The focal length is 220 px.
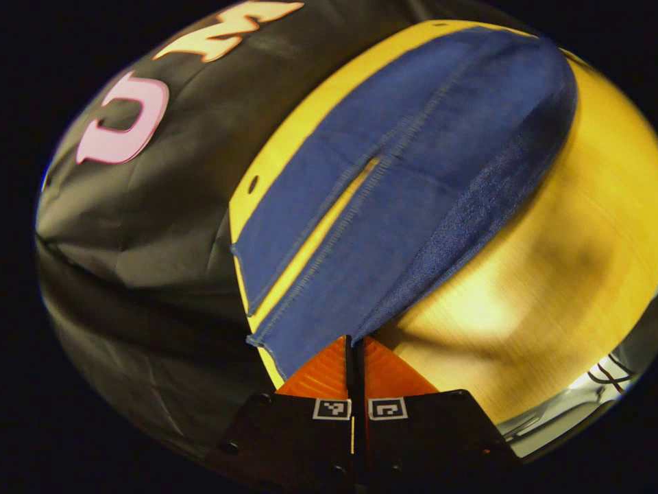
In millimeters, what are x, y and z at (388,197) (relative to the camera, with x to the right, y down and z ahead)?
(54, -52, 190)

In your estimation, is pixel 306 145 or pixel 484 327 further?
pixel 306 145

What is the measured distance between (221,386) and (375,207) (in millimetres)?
552

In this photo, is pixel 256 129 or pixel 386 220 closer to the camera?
pixel 386 220

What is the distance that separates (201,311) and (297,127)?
70.5 cm

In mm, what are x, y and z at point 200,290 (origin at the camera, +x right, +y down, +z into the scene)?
(-479, 175, 696)

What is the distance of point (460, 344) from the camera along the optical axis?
0.388 ft

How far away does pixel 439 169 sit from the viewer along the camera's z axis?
0.513ft

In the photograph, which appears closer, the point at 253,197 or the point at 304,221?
the point at 304,221

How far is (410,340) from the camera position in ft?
0.480

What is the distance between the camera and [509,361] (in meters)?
0.087

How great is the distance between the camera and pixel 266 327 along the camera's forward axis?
0.273m

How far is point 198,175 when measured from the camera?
513 millimetres

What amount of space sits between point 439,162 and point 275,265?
0.253 meters

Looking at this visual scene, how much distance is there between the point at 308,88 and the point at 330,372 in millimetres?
691

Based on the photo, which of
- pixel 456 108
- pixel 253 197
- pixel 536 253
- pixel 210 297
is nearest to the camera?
pixel 536 253

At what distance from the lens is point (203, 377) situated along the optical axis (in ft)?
1.259

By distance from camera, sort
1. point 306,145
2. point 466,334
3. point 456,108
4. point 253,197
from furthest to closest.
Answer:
point 253,197 > point 306,145 > point 456,108 > point 466,334

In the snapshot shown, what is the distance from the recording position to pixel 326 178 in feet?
0.894

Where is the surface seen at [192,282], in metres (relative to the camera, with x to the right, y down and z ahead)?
(-0.499, 0.139, 0.679)

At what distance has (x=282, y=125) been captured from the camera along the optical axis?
1.698 feet

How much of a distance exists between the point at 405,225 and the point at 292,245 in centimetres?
16.2

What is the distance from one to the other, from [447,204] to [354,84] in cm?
40.1
